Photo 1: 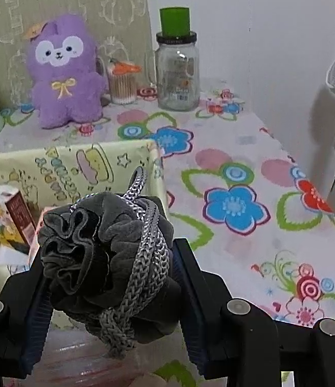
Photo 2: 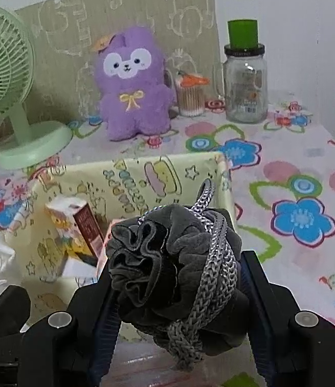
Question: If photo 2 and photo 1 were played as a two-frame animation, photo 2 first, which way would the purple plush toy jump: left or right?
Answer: Left.

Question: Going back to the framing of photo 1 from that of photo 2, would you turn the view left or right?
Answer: Right.

